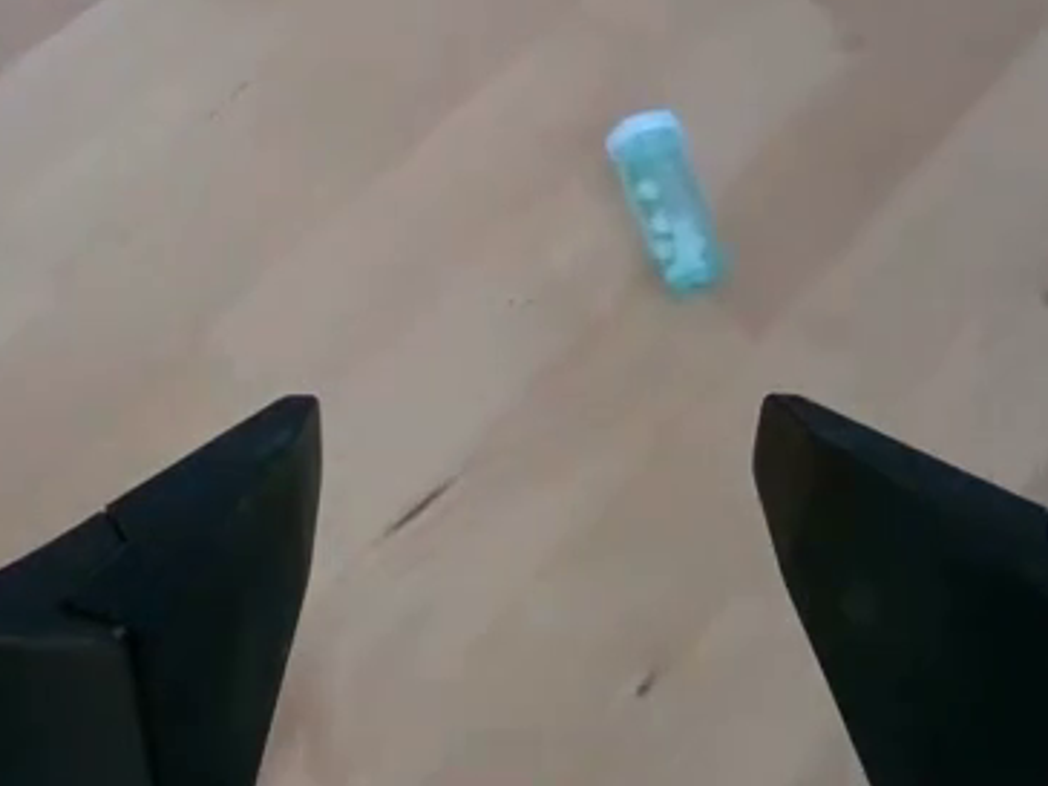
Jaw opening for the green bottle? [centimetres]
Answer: 2.9 centimeters
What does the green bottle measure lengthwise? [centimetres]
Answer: 7.0 centimeters
